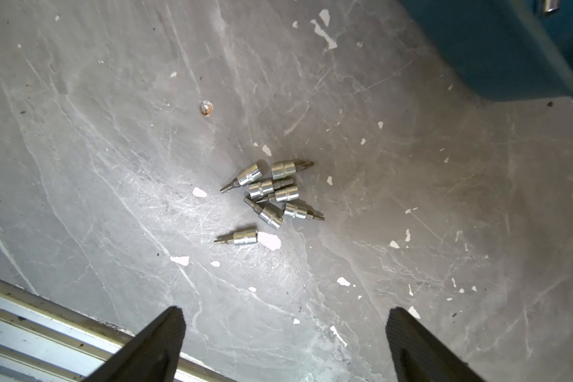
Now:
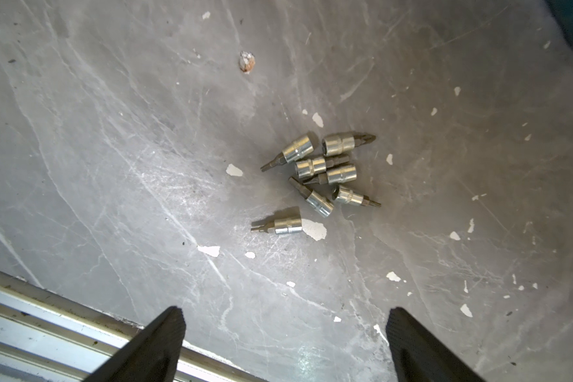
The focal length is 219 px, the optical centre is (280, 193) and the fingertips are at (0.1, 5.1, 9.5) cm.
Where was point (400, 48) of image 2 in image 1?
[329, 93]
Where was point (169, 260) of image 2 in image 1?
[146, 269]
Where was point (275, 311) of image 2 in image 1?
[239, 314]
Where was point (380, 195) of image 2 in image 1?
[324, 211]
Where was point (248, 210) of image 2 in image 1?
[212, 225]
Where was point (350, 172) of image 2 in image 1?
[293, 192]
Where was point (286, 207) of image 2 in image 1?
[245, 222]
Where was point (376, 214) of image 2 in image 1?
[322, 226]
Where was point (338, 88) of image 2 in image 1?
[281, 125]
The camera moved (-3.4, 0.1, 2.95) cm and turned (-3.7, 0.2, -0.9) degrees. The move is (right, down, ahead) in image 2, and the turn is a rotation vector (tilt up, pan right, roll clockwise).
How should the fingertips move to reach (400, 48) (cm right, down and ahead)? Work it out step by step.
In image 1: (329, 93)
Lens distortion: small
With the camera's turn undone = (329, 93) rotated by (3.7, -0.2, 0.9) degrees = (332, 76)
Shift in x = 332 - 400 = -68 px
Pixels from centre = 332 - 280 = 52 px
Depth = (focal length * move right - pixels from centre * move ahead) / shift = (219 * (-3.4) - 52 * 2.95) / (-68) = (-744.6 - 153.4) / (-68) = -898 / (-68) = 13.2 cm
Right of the camera ≈ 7.2 cm
Down from the camera ≈ -8.2 cm
Offset = (right, down, depth) - fingertips = (7.2, -8.2, 13.2) - (0.1, 5.1, 9.5) = (7.1, -13.3, 3.7) cm
Would closing now pinch that exact spot? no
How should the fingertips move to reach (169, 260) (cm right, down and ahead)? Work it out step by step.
In image 1: (146, 269)
Lens distortion: small
With the camera's turn undone = (146, 269) rotated by (3.7, -0.2, 0.9) degrees = (147, 252)
Shift in x = 147 - 169 = -22 px
Pixels from centre = 147 - 280 = -133 px
Depth = (focal length * move right - pixels from centre * move ahead) / shift = (219 * (-3.4) - (-133) * 2.95) / (-22) = (-744.6 - (-392.35)) / (-22) = -352.25 / (-22) = 16.0 cm
Right of the camera ≈ -8.2 cm
Down from the camera ≈ 4.6 cm
Offset = (right, down, depth) - fingertips = (-8.2, 4.6, 16.0) - (0.1, 5.1, 9.5) = (-8.3, -0.5, 6.5) cm
Would closing now pinch that exact spot? no
